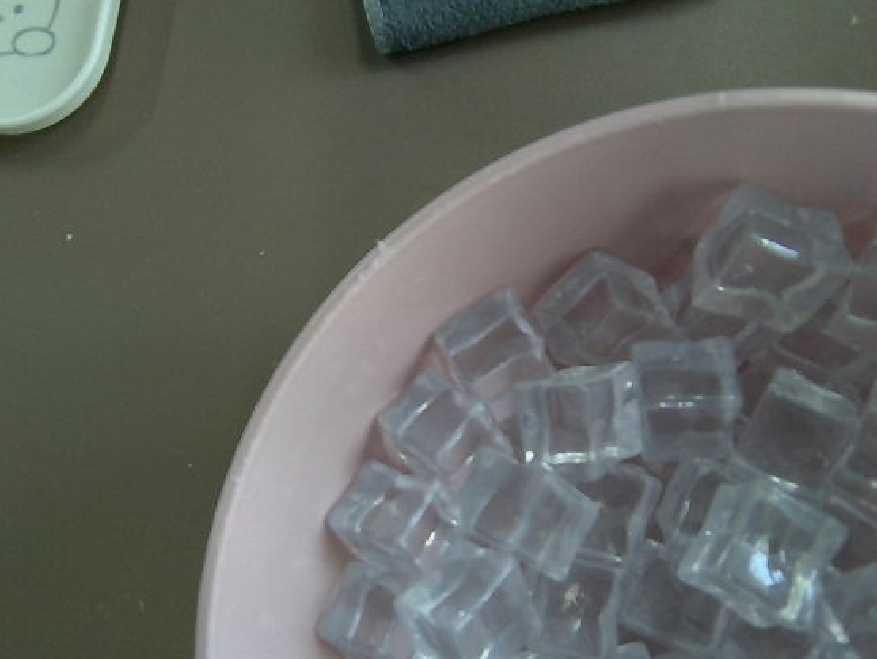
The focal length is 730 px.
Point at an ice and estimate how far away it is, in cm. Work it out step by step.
Pixel: (687, 390)
Edge pixels: (684, 343), (692, 455)
Size in the image = sqrt((692 - 684)^2 + (455 - 343)^2) = 112 px
Real size ≈ 2.6 cm
Depth = focal length * real size / size in the image = 730 * 2.6 / 112 = 16.9 cm
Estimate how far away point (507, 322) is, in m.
0.17
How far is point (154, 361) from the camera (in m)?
0.25
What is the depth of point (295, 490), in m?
0.15
